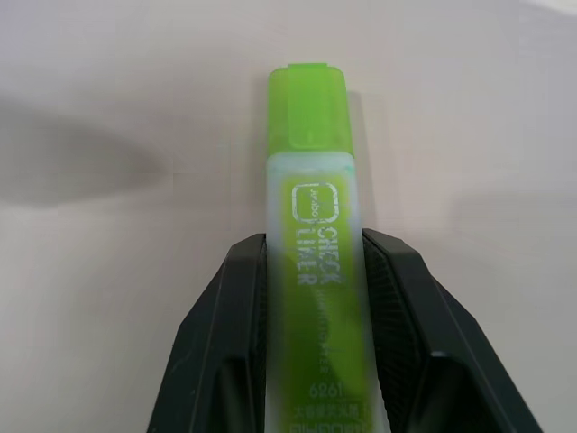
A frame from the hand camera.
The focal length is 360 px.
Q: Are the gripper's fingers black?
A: Yes, they are.
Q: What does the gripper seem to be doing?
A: It seems to be picking up or holding an object between its two fingers.
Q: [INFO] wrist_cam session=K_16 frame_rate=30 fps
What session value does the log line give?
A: The log line gives the session as K_16.
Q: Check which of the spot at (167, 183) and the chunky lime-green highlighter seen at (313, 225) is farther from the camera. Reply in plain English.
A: Comparing the chunky lime-green highlighter seen at (313, 225) and the spot at (167, 183), the more distant object is the spot at (167, 183).
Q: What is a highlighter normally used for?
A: Marking important text.
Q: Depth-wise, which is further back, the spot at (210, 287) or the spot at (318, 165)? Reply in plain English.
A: Of the spot at (210, 287) and the spot at (318, 165), the one with the larger depth is the spot at (318, 165).
